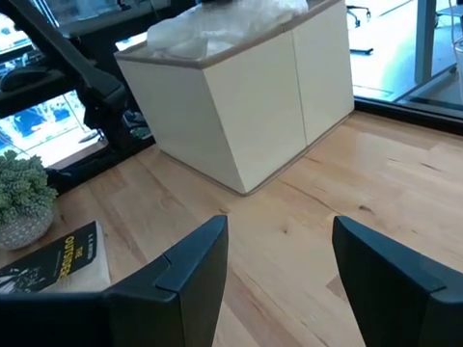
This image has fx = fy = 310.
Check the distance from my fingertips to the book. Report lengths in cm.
about 41.4 cm
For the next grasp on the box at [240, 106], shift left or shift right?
left
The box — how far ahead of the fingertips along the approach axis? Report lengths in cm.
about 31.4 cm
